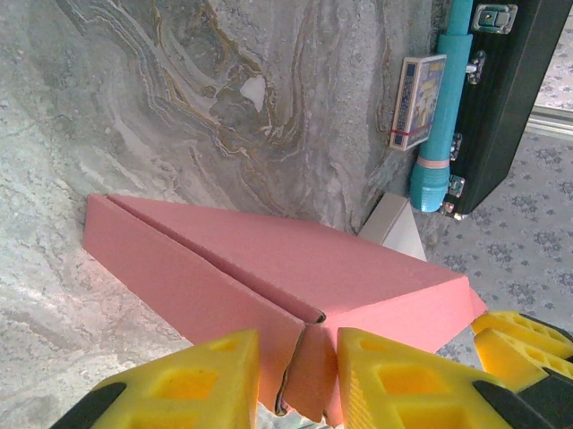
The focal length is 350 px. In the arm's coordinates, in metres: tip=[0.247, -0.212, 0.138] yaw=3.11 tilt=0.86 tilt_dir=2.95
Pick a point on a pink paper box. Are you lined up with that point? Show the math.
Pink paper box: at (218, 272)
Spot straight below the gripper: (278, 334)
Gap right in the image ≈ 0.004 m
Gap up in the image ≈ 0.001 m
Image right, in the arm's axes = (cos(yaw), sin(yaw)) = (cos(3.11), sin(3.11)) = (-1.000, 0.032)
Image up, in the arm's axes = (-sin(yaw), cos(yaw)) = (-0.032, -1.000)
Move = gap right * image right + gap up * image up = 0.004 * (-1.000, 0.032) + 0.001 * (-0.032, -1.000) = (-0.004, -0.001) m
Target = tip + move = (0.247, -0.212) + (-0.004, -0.001) = (0.243, -0.213) m
Distance to move = sqrt((-0.004)^2 + (-0.001)^2) = 0.004 m
Lined up (within 0.02 m)? 0.004 < 0.02, so yes
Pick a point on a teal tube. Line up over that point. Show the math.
Teal tube: at (431, 174)
Spot straight below the gripper: (278, 334)
Gap right in the image ≈ 0.344 m
Gap up in the image ≈ -0.105 m, ignoring height (the point only appears above the landing spot because of the viewpoint)
Image right, in the arm's axes = (cos(yaw), sin(yaw)) = (cos(3.11), sin(3.11)) = (-1.000, 0.032)
Image up, in the arm's axes = (-sin(yaw), cos(yaw)) = (-0.032, -1.000)
Move = gap right * image right + gap up * image up = 0.344 * (-1.000, 0.032) + (-0.105) * (-0.032, -1.000) = (-0.341, 0.116) m
Target = tip + move = (0.247, -0.212) + (-0.341, 0.116) = (-0.094, -0.096) m
Distance to move = sqrt((-0.341)^2 + 0.116^2) = 0.360 m
Lined up before moving (within 0.02 m)? 0.360 >= 0.02, so no
